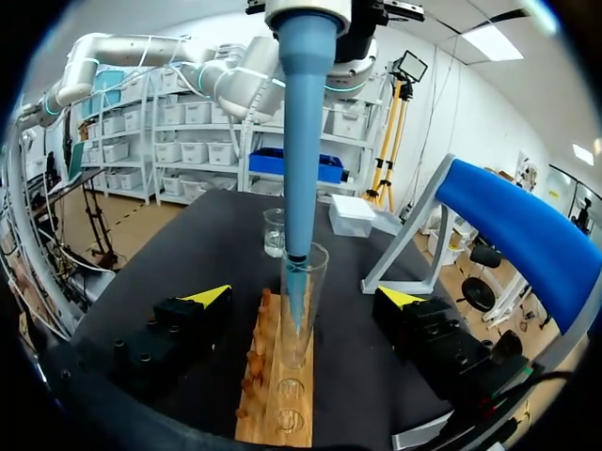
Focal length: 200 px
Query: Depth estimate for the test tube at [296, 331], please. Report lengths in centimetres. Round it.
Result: I'd estimate 10 centimetres.
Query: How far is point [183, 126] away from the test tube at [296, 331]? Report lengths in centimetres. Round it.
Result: Best guess: 216 centimetres.
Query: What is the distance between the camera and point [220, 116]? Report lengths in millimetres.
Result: Approximately 1586 millimetres.
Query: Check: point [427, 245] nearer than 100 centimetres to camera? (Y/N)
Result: N
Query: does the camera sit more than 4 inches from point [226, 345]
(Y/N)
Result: Y
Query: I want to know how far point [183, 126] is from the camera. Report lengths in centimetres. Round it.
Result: Around 157 centimetres.
